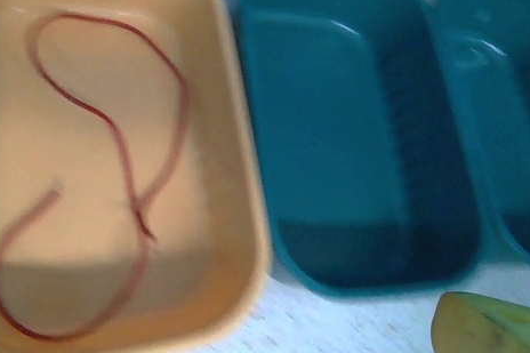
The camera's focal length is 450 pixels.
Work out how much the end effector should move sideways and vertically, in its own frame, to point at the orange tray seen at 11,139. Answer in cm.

left 12.5 / down 4.7

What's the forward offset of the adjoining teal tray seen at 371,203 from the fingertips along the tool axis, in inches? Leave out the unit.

8.8

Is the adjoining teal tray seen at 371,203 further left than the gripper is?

No.

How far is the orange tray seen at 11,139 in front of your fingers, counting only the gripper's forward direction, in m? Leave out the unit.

0.181

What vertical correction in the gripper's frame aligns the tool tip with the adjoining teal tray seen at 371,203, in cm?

down 12.0

